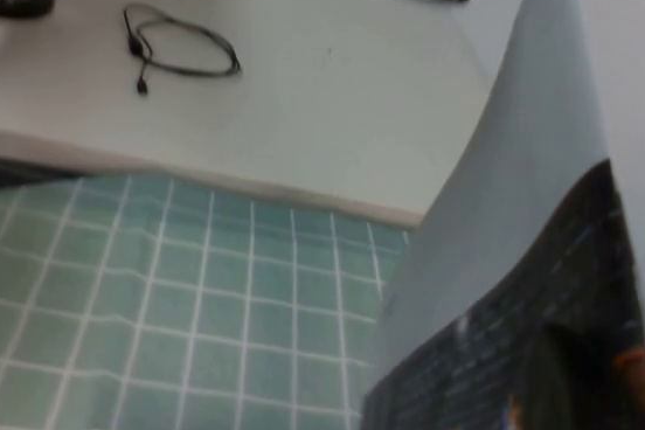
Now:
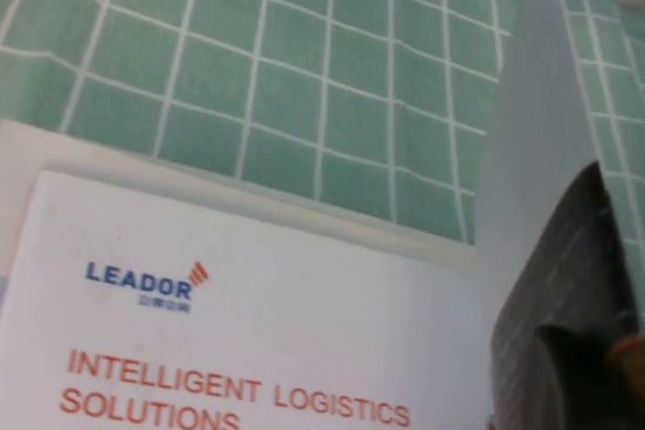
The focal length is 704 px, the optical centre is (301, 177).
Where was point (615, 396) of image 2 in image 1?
on the gripper
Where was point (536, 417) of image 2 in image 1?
on the gripper
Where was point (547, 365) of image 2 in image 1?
on the gripper
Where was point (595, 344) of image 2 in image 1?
on the gripper
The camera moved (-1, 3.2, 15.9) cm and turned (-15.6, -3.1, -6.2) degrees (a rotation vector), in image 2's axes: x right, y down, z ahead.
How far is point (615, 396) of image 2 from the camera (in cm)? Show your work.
Same point in image 1: it moves with the camera, so can't triangulate
Depth by eye ≈ 9.0 cm
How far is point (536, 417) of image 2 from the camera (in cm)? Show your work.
Same point in image 1: it moves with the camera, so can't triangulate
Depth by eye ≈ 10.7 cm
